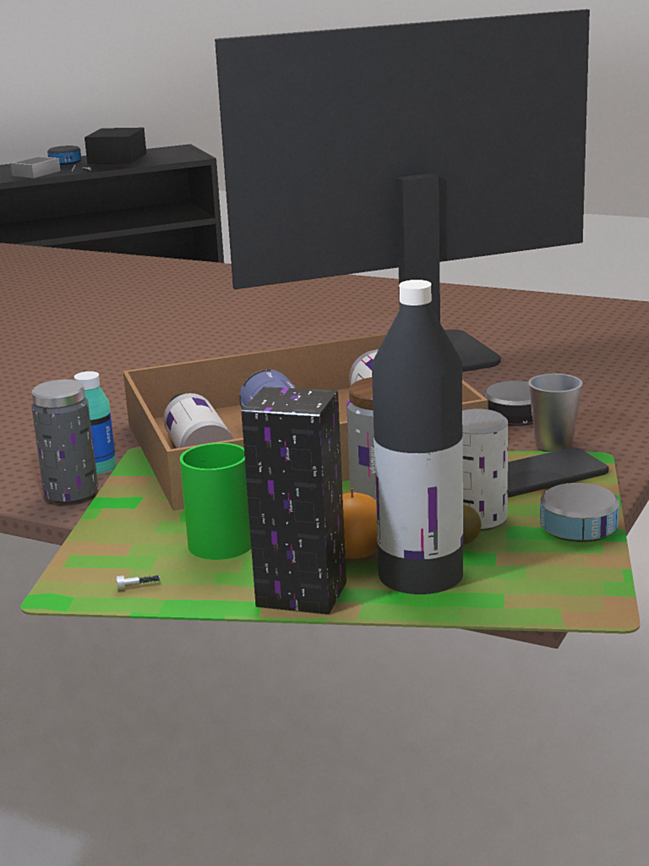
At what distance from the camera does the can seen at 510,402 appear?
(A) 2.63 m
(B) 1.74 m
B
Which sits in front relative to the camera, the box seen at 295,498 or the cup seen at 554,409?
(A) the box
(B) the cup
A
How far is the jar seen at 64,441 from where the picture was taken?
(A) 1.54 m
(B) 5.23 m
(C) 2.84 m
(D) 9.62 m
A
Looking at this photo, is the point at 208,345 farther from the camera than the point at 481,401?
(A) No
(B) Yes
B
